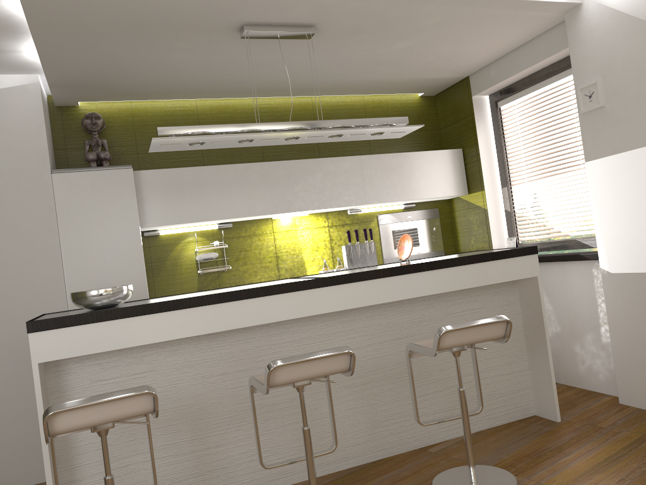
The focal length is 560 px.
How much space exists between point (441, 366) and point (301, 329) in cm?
96

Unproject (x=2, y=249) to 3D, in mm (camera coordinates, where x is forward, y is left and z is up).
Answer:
(3727, 2137, -48)

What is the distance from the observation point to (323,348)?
10.7 feet

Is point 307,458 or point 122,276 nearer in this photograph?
point 307,458

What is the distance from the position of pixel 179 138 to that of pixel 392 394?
6.38 ft

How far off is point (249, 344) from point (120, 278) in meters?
1.38

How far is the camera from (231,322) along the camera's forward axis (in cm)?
288

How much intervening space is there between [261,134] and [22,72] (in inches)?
73.6

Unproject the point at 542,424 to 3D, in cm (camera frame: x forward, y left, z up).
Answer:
(358, -140, -116)

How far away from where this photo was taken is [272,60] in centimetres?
397

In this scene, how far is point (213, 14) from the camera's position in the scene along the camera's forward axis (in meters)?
3.13

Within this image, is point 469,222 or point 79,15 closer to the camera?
point 79,15

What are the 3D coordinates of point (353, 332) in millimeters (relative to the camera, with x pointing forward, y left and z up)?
(3339, -183, -537)

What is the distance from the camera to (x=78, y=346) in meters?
2.63

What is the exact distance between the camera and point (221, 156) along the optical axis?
476 centimetres

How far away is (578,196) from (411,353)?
7.18 ft

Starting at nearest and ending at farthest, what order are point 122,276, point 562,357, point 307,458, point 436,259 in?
1. point 307,458
2. point 436,259
3. point 122,276
4. point 562,357

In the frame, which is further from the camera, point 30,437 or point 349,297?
point 30,437

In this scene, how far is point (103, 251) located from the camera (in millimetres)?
3948

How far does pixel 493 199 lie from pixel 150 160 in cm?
299

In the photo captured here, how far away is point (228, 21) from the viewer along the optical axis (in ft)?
10.6

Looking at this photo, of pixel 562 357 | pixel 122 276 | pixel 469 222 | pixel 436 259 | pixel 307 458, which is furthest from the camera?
pixel 469 222

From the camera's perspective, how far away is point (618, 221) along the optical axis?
11.8 ft
